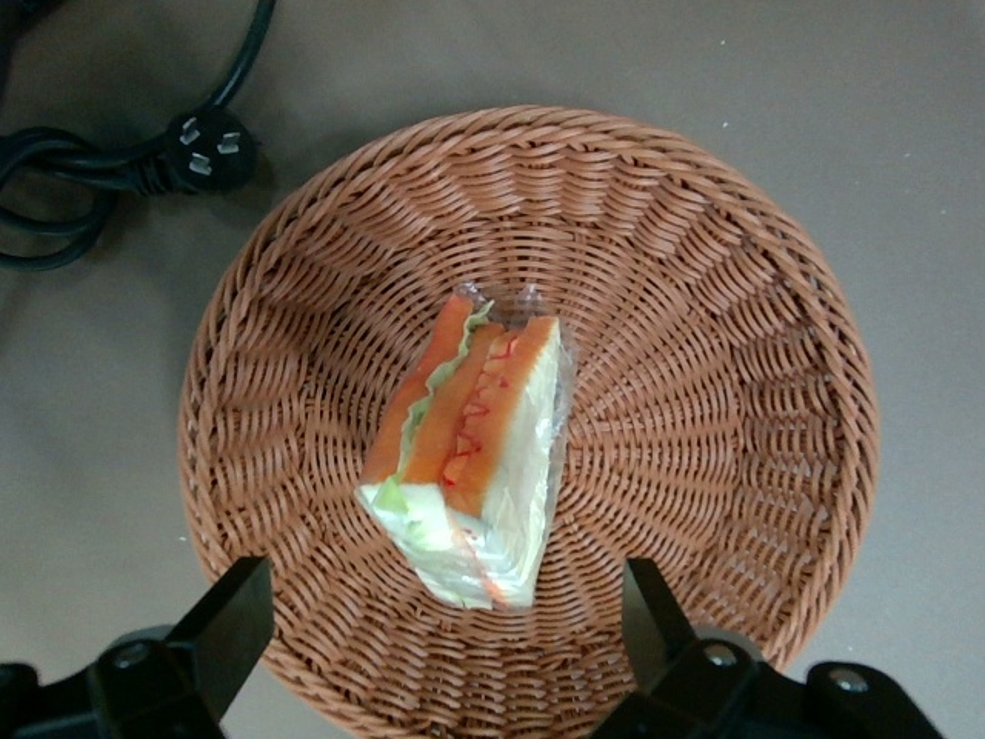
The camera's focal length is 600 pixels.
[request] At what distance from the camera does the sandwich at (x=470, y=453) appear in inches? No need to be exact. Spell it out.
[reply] seven inches
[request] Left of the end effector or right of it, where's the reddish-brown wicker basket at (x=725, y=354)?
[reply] right
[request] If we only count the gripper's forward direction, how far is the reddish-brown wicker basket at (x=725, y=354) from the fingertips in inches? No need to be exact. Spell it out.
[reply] five inches
